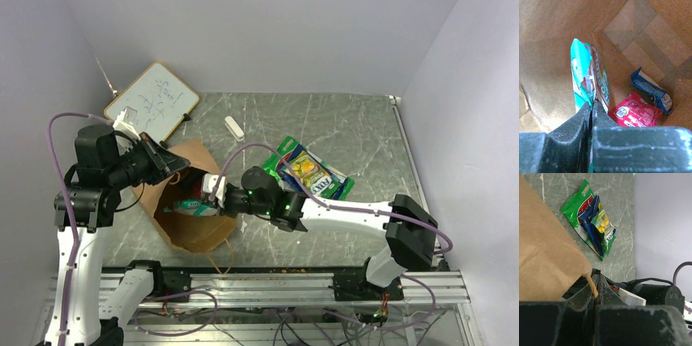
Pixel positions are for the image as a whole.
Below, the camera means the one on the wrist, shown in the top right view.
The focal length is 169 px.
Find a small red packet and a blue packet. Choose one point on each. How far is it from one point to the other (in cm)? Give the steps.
Small red packet: pixel (638, 110), depth ≈ 33.6 cm
Blue packet: pixel (651, 89), depth ≈ 35.4 cm
Offset across the image ≈ 5.2 cm
Depth offset = 35.4 - 33.6 = 1.8 cm
Total distance = sqrt(offset across the image^2 + depth offset^2) = sqrt(5.2^2 + 1.8^2) = 5.5 cm
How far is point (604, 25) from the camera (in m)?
0.401
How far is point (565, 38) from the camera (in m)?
0.308
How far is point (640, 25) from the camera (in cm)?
36.9
